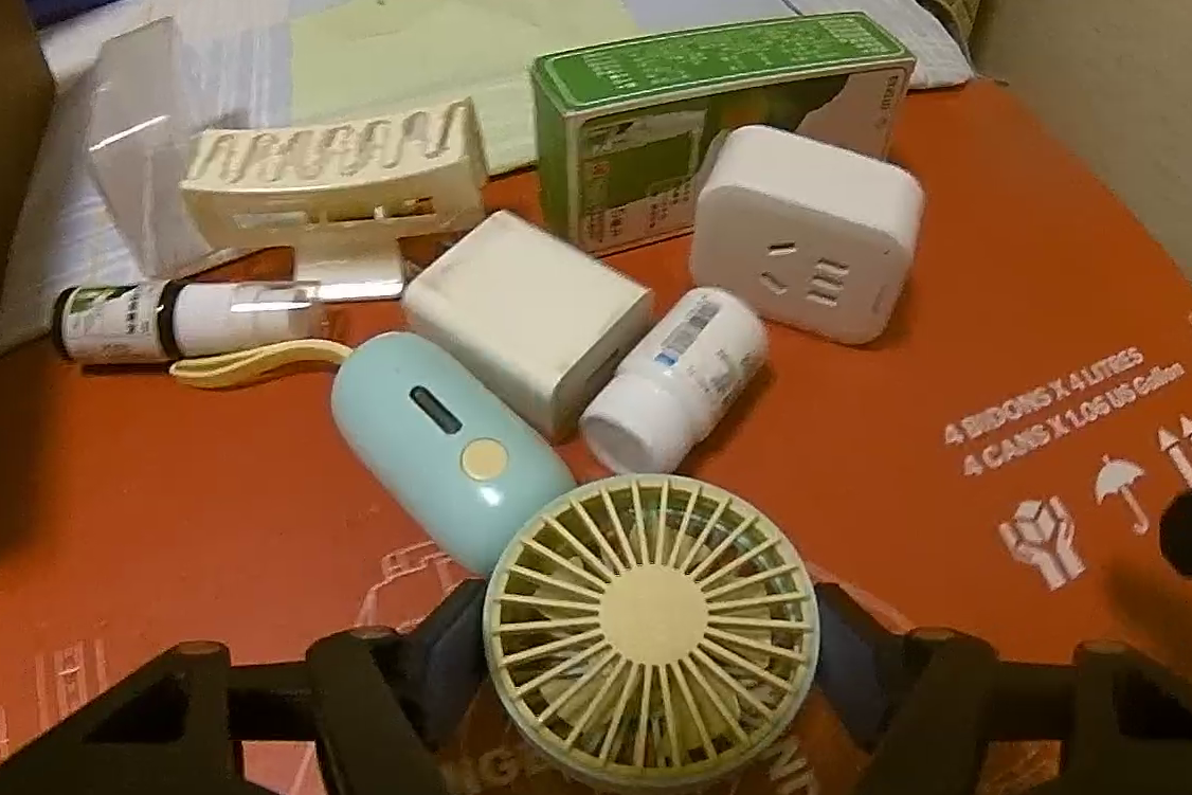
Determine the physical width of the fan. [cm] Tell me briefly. The estimated width of the fan is 5.5 cm.
